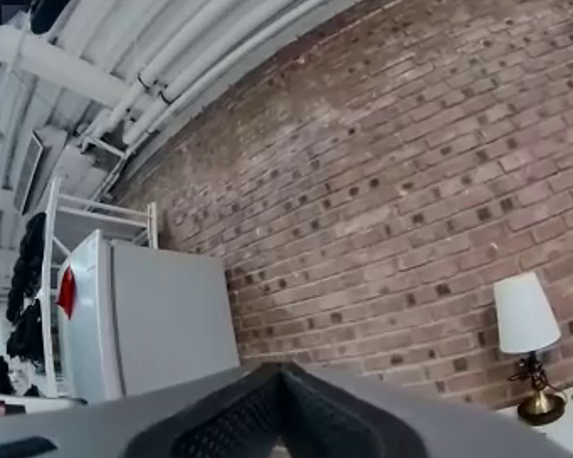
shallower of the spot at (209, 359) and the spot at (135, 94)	spot at (209, 359)
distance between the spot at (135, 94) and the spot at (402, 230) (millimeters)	1536
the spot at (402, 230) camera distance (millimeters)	788
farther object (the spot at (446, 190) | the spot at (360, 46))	spot at (360, 46)
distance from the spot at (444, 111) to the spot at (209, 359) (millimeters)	1215
